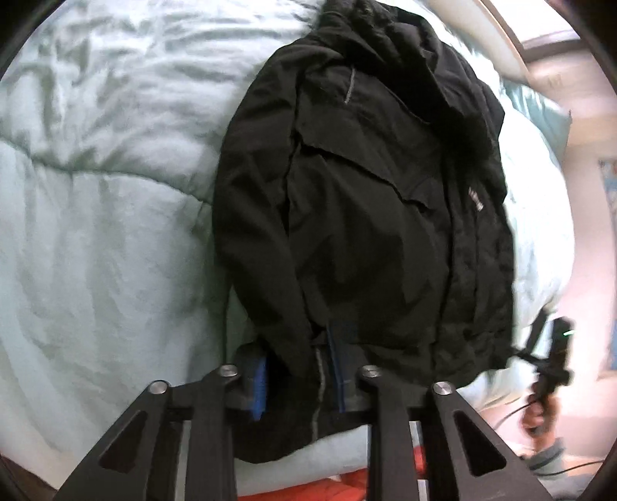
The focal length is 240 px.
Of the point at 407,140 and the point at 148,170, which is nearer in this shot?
the point at 148,170

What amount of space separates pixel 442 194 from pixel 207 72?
0.258 m

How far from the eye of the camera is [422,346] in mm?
197

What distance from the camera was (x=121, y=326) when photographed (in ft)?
0.310

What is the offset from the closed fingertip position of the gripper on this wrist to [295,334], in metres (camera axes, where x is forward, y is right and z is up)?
(-0.027, -0.004, 0.003)

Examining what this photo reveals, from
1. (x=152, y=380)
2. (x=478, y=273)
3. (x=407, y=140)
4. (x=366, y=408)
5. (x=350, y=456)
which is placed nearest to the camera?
(x=366, y=408)

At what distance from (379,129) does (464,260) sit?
0.179 meters

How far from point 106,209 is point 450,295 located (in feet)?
0.976

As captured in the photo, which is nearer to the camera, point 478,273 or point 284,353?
point 284,353

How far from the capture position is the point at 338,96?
0.163m

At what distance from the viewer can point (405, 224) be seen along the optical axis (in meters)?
0.194

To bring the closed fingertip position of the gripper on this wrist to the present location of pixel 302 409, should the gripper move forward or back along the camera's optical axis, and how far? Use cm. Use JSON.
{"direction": "back", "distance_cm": 3.2}

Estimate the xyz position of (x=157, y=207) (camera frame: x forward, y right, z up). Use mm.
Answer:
(109, -79, 30)

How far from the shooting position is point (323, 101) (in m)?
0.156

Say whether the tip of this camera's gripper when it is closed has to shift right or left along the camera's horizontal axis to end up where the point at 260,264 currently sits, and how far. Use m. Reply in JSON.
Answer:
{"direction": "left", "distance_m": 0.020}

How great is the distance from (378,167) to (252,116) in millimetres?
114

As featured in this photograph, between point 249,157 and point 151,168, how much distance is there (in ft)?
0.189

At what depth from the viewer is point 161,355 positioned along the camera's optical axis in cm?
10.4

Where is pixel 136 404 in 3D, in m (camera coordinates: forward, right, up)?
(0.052, -0.054, -0.046)

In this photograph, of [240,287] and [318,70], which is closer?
[240,287]

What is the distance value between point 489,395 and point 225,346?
1.678 ft

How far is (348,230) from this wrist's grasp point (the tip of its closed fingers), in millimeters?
69

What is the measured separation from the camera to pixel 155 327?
0.105 m

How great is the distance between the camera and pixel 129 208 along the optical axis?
0.330 feet

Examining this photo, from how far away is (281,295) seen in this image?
106 millimetres

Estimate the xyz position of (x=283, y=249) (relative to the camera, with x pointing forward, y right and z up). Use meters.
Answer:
(0.113, -0.010, 0.006)

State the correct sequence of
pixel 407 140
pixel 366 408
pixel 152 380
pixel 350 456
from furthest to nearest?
pixel 407 140
pixel 350 456
pixel 152 380
pixel 366 408
